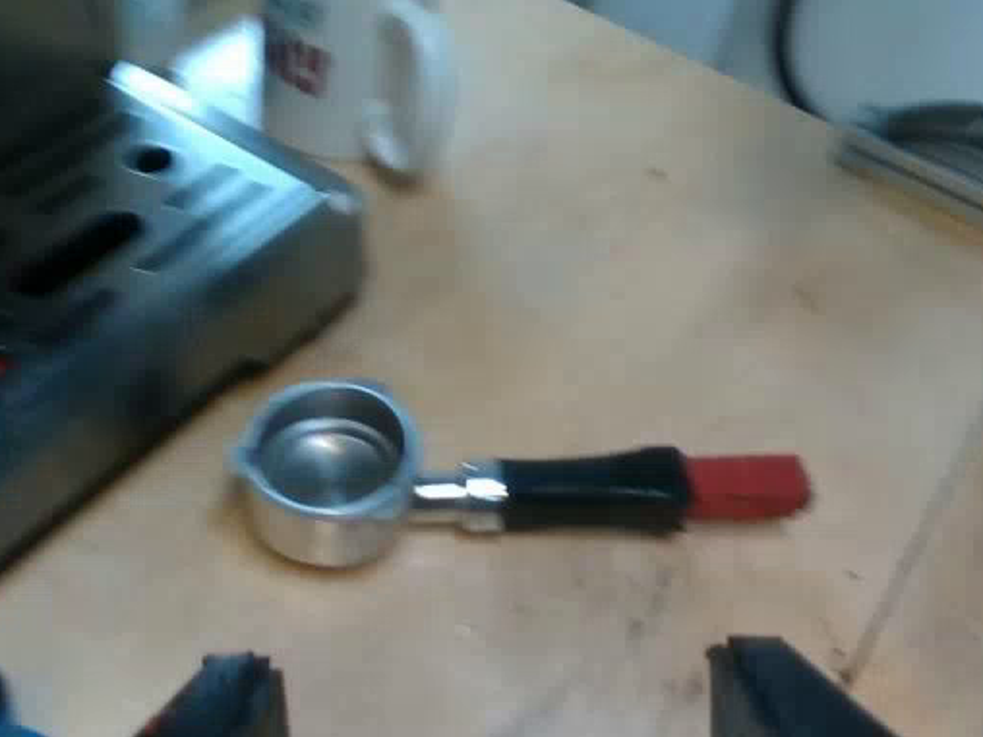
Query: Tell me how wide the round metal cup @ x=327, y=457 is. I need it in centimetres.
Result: 6.0 centimetres
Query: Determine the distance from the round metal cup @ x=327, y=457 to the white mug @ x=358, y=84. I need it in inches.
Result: 8.2 inches
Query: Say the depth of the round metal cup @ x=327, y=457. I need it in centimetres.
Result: 41.3 centimetres
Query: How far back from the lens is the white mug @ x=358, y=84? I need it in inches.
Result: 20.9 inches
